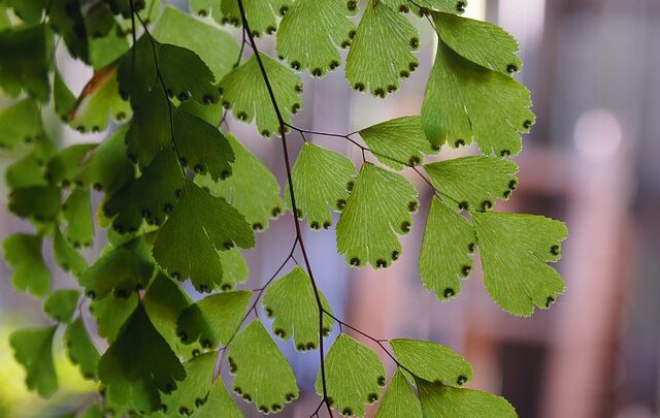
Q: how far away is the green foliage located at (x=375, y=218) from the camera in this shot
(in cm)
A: 16.9
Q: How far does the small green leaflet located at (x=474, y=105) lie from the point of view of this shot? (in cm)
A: 16.2
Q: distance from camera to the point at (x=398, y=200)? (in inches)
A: 6.7
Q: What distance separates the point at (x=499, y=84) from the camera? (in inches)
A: 6.3
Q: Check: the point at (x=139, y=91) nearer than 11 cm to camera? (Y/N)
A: N.
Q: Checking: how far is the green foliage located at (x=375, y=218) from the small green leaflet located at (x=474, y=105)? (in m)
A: 0.021
